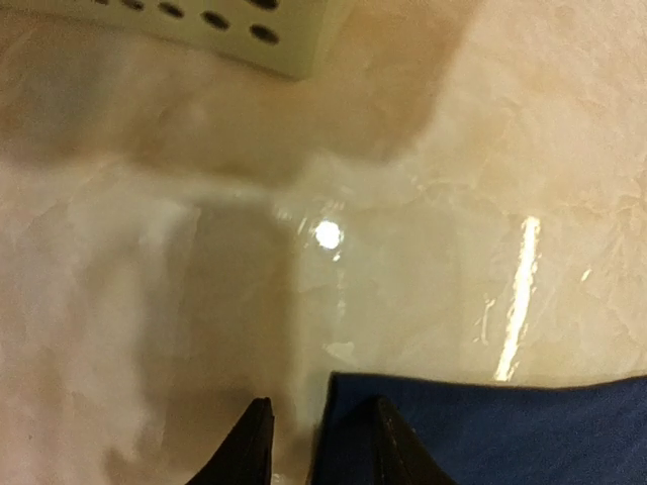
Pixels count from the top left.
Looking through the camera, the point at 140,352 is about 9.4 cm away.
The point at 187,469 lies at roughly 9.3 cm from the camera.
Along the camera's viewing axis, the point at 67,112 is 9.5 cm out.
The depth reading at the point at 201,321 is 9.7 cm.
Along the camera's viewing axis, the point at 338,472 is 9.7 cm out.
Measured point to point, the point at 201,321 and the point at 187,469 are 5.5 cm apart.
